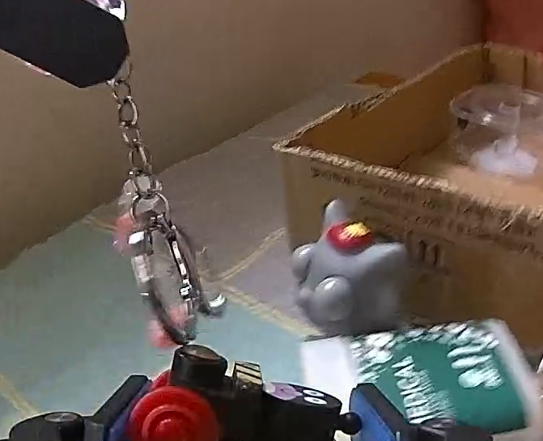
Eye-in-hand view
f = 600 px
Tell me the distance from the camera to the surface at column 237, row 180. 437 millimetres
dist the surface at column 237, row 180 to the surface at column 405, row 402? 267 millimetres
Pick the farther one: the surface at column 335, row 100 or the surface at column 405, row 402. the surface at column 335, row 100
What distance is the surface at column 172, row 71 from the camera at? 520 millimetres
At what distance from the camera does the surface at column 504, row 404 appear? 191 millimetres
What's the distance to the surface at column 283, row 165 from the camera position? 297 millimetres
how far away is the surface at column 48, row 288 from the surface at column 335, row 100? 316 millimetres
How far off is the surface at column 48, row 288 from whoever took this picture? 354 millimetres
